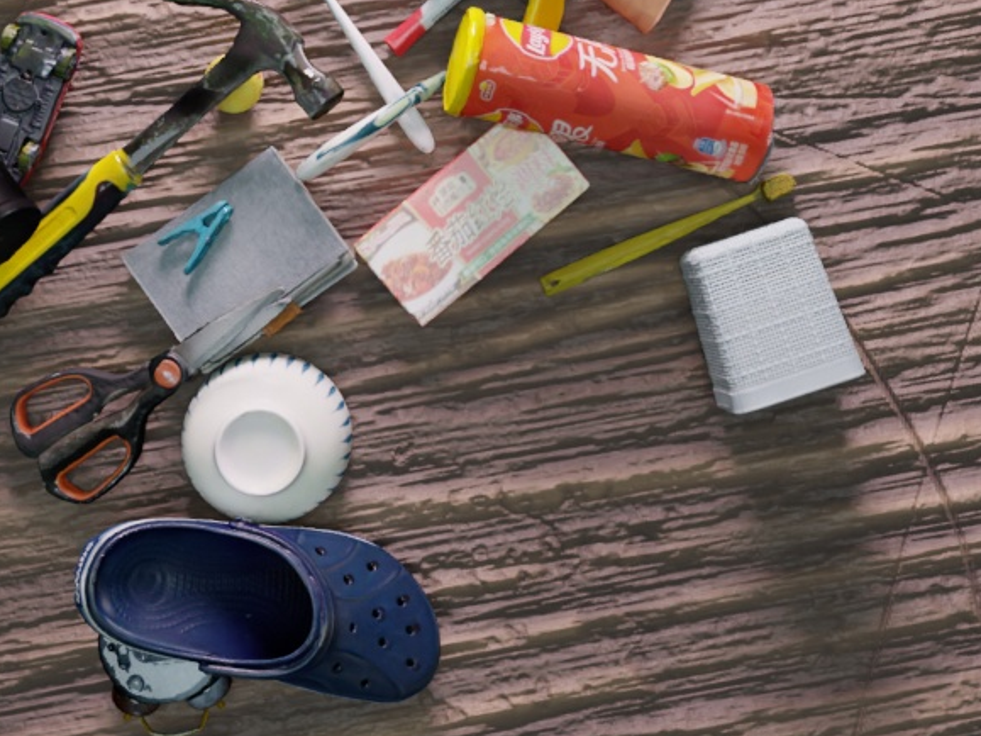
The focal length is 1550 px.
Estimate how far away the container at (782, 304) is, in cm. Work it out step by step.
Opposite edges: (739, 234), (794, 398)
True span across the line of sight ≈ 11.6 cm
Span in the image = √((794 − 739)² + (398 − 234)²) = 173 px
Depth = focal length × true span ÷ span in the image = 1550 × 11.6 ÷ 173 = 103.9 cm
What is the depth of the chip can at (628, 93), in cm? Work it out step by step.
Opposite edges: (450, 57), (770, 142)
True span across the line of sight ≈ 22.0 cm
Span in the image = √((770 − 450)² + (142 − 57)²) = 331 px
Depth = focal length × true span ÷ span in the image = 1550 × 22.0 ÷ 331 = 103.0 cm
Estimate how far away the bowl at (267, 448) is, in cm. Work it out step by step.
Opposite edges: (181, 438), (351, 438)
True span across the line of sight ≈ 11.4 cm
Span in the image = 351 − 181 = 170 px
Depth = focal length × true span ÷ span in the image = 1550 × 11.4 ÷ 170 = 103.9 cm
